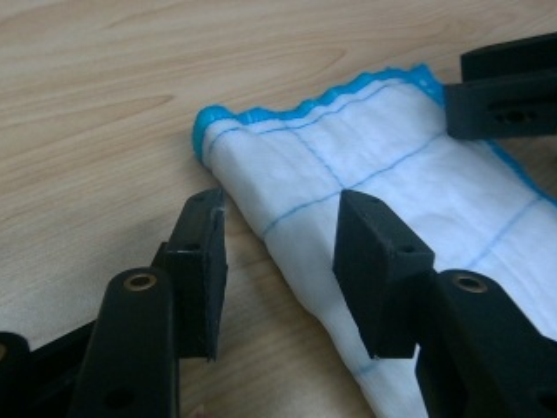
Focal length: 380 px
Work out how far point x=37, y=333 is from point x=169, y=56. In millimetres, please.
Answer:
roughly 121 millimetres
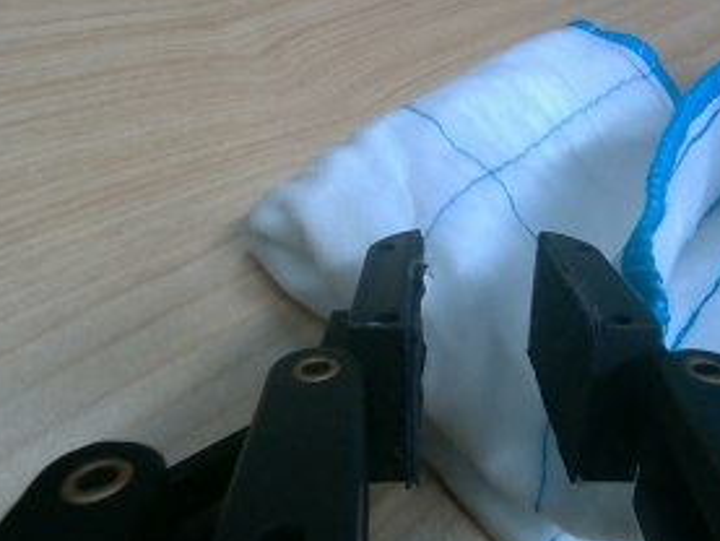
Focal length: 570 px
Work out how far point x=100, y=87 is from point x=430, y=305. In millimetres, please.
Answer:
roughly 105 millimetres
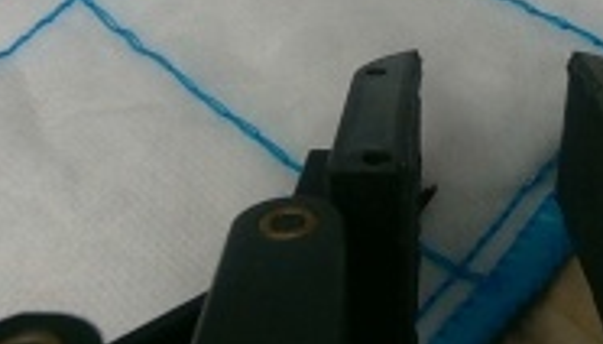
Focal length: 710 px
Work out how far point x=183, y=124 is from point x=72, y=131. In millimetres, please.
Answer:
roughly 18 millimetres
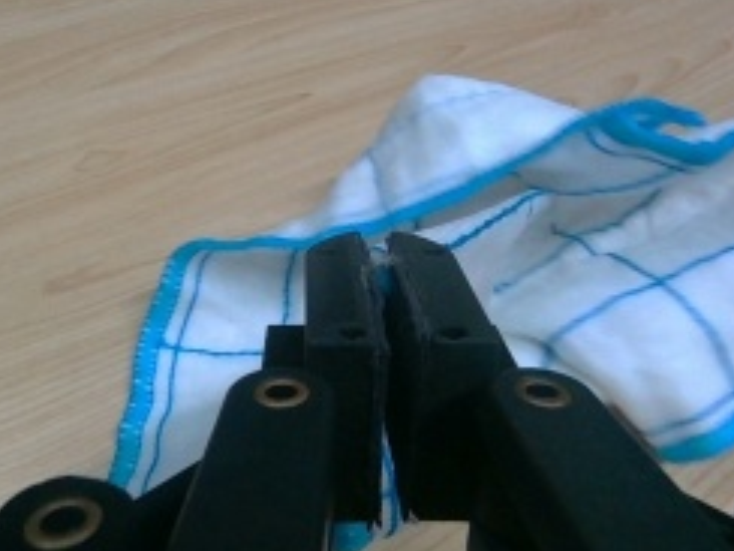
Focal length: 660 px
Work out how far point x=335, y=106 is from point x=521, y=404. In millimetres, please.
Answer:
roughly 252 millimetres
